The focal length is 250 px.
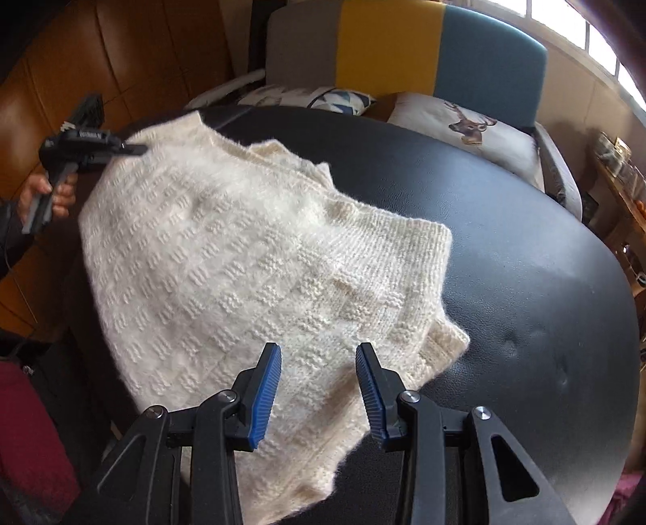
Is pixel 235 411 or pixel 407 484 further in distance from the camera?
pixel 235 411

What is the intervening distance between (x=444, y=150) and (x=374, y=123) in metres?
0.13

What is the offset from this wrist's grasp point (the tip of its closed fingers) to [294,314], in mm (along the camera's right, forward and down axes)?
(-15, 16, -17)

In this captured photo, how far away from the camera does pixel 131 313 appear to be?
0.473 ft

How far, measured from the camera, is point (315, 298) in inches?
5.94

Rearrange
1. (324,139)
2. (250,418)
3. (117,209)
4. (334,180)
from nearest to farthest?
(250,418), (117,209), (334,180), (324,139)

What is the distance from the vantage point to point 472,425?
0.06 metres

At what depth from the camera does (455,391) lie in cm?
15.4

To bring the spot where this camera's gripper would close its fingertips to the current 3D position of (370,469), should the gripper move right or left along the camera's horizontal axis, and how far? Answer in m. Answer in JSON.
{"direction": "right", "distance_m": 0.035}

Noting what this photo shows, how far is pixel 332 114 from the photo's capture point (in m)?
0.40

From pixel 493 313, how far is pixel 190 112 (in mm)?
838

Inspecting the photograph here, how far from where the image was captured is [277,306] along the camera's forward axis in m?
0.15

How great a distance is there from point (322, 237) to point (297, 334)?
0.248 feet

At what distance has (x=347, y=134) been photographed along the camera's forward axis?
0.35 metres

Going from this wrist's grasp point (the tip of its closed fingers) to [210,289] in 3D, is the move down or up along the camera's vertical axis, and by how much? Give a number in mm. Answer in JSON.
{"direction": "up", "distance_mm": 32}

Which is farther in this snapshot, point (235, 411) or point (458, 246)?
point (458, 246)

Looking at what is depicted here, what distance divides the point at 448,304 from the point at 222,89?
109.0 cm

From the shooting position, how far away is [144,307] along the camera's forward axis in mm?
146

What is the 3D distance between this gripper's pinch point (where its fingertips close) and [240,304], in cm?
5.8

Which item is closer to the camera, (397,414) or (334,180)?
(397,414)

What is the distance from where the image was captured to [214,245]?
17.0 centimetres

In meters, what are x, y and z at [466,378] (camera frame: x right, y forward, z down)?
(0.115, 0.158, 0.075)

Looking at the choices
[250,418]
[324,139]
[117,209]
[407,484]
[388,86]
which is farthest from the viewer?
[388,86]

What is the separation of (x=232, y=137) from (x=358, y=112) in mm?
548

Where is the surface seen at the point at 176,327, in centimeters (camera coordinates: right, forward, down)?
(-9.2, 14.1, 3.0)

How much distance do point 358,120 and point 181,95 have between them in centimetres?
131.8

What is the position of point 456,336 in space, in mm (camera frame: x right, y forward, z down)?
(86, 136, 34)
